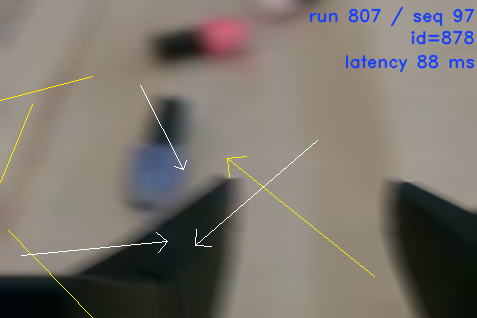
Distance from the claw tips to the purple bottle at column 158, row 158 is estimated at 11 cm.
